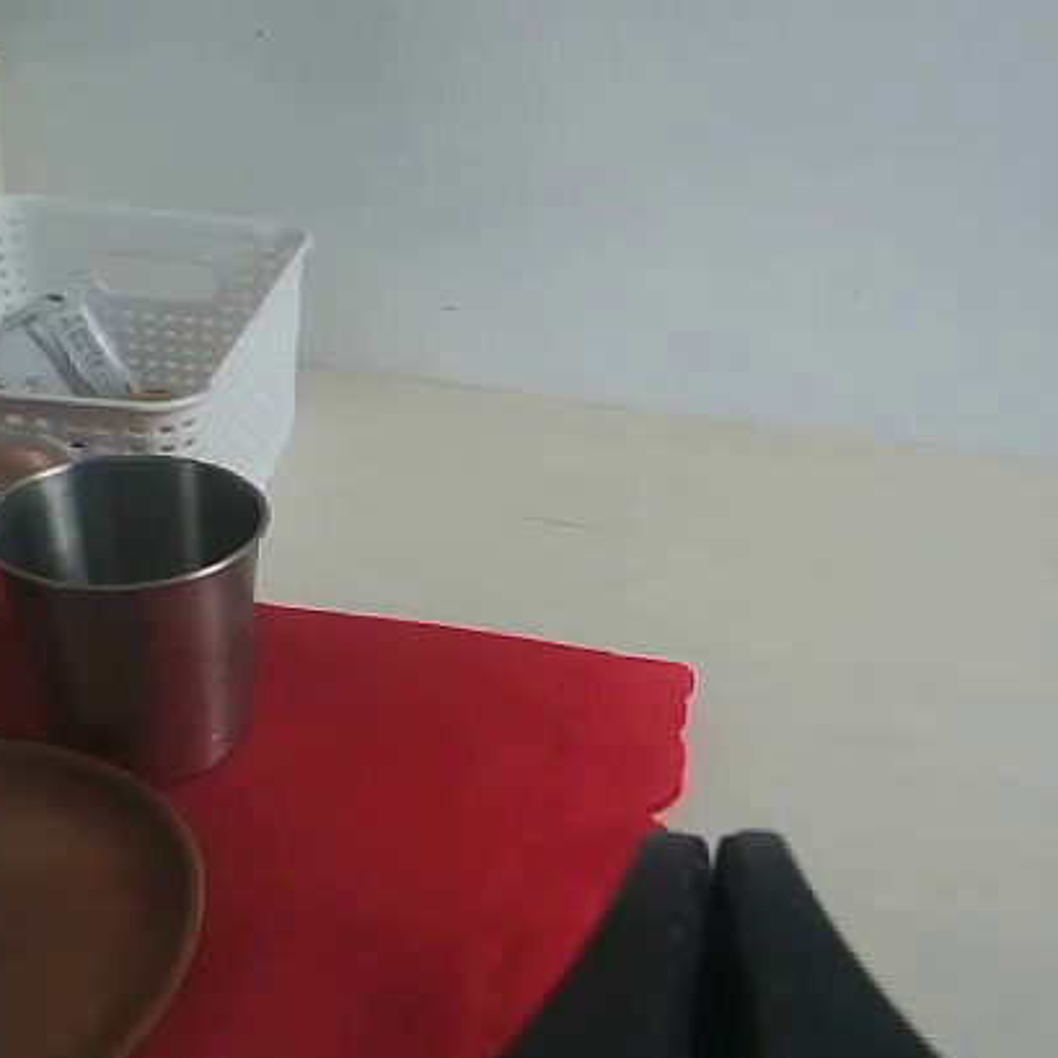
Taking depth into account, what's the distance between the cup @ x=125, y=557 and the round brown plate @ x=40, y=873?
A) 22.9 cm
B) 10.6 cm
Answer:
B
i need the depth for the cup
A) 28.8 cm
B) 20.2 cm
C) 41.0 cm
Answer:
C
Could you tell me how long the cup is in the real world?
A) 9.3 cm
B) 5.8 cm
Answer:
A
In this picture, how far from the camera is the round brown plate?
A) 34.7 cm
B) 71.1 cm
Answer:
A
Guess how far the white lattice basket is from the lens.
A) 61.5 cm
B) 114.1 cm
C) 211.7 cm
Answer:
A
